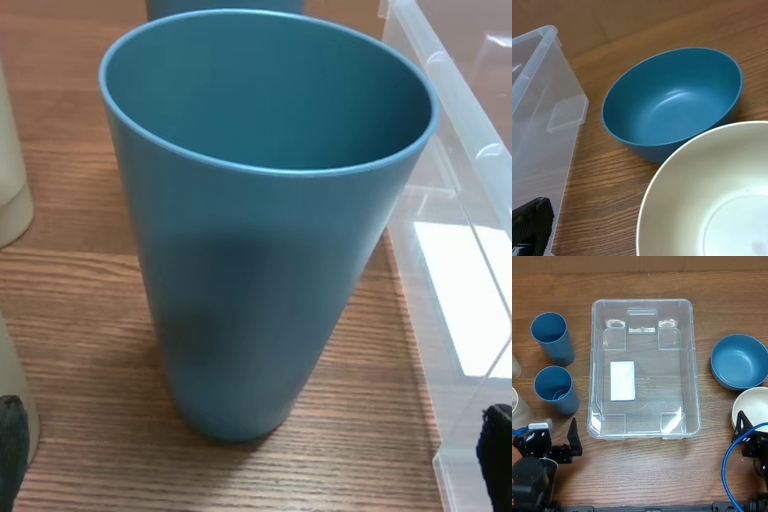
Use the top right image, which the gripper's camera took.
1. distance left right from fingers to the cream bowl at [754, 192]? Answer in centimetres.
right 8.8
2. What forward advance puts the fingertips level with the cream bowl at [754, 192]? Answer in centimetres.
9.8
